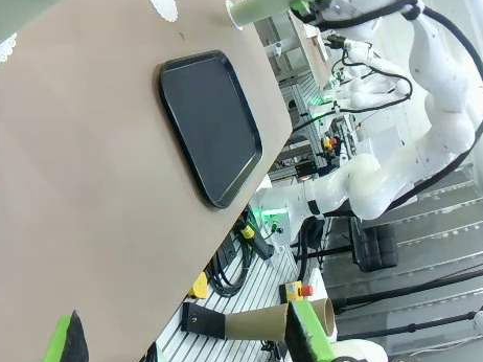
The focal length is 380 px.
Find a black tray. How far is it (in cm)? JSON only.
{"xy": [204, 102], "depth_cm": 69.2}
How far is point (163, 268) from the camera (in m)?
0.482
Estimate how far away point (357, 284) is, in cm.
391.8
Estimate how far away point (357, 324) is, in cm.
349.1
